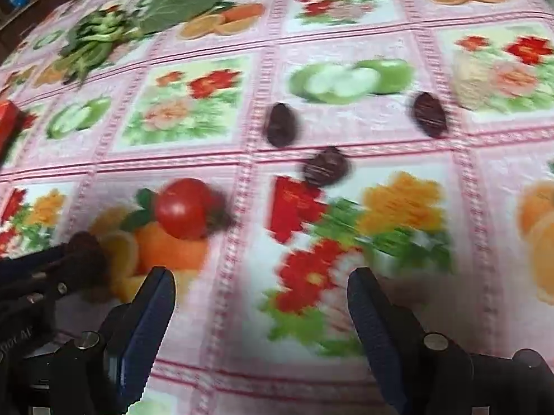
Input: Seen from the reverse side of a transparent slide of this photo, which side of the green fruit at x=394, y=72 is the small red tomato at x=190, y=208 on: left or right?
Output: right
Input: Knock the green fruit at x=394, y=72 into the small red tomato at x=190, y=208: which way does the small red tomato at x=190, y=208 go on camera, right or left?
Output: left
